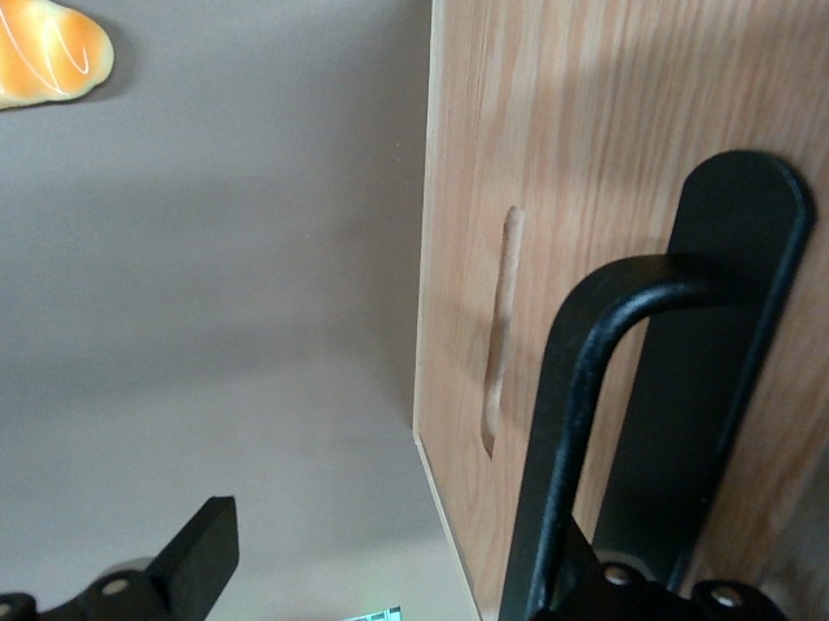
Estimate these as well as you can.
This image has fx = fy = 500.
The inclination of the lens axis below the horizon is 63 deg.
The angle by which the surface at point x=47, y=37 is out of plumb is 77 deg.
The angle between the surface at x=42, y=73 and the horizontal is 21 deg.
